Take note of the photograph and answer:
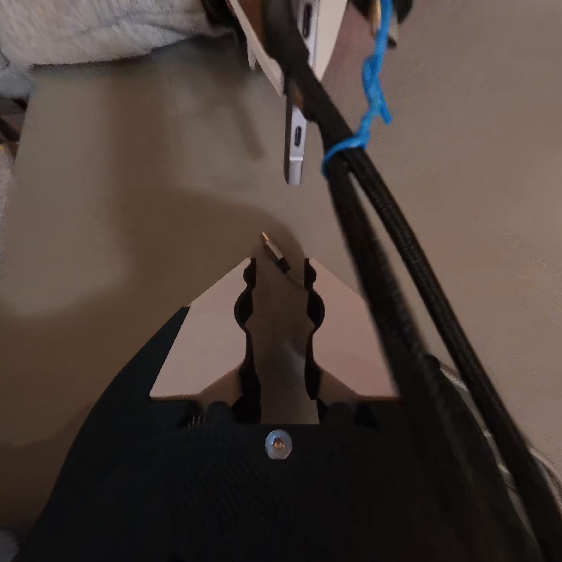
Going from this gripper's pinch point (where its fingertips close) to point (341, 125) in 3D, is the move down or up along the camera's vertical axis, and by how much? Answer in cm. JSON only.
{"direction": "up", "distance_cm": 2.8}

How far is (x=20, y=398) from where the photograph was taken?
0.140 metres

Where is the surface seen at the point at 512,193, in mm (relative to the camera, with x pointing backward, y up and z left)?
(-169, 63, -167)

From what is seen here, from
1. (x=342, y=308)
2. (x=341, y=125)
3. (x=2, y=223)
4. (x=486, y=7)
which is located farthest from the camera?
(x=486, y=7)

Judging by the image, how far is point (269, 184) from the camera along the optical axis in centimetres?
17.4

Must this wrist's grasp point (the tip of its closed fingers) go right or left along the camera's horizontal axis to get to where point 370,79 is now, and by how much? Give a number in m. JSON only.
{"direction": "right", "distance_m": 0.028}

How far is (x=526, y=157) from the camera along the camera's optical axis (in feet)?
0.579

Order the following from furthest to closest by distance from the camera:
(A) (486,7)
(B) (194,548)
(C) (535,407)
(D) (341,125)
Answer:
(A) (486,7) > (C) (535,407) > (D) (341,125) > (B) (194,548)

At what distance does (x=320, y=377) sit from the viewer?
6.9cm

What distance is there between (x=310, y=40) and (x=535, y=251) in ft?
0.618

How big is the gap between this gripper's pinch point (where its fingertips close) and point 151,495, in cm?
12.4

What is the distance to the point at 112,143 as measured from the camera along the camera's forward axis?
0.602ft

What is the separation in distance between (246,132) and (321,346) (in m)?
0.180

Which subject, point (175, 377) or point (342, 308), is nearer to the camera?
point (175, 377)

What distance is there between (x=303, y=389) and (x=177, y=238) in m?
0.129

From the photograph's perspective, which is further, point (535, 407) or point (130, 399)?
point (535, 407)

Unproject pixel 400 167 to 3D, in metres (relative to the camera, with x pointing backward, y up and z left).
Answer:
(-0.176, 0.085, -0.089)

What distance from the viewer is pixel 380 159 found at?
0.584 ft

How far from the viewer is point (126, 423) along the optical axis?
0.058 meters

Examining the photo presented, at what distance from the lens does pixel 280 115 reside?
0.188 m

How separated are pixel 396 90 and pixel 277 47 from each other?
19.0 centimetres

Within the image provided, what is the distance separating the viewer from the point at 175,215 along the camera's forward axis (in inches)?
6.63

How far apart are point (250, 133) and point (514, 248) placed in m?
0.205

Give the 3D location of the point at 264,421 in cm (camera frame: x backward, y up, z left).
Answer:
(-13.6, -8.2, 1.0)

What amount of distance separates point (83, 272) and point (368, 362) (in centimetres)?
18.5

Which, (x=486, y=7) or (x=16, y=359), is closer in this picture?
(x=16, y=359)

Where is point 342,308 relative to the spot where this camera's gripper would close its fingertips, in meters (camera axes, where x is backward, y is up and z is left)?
(0.059, -0.024, -0.024)
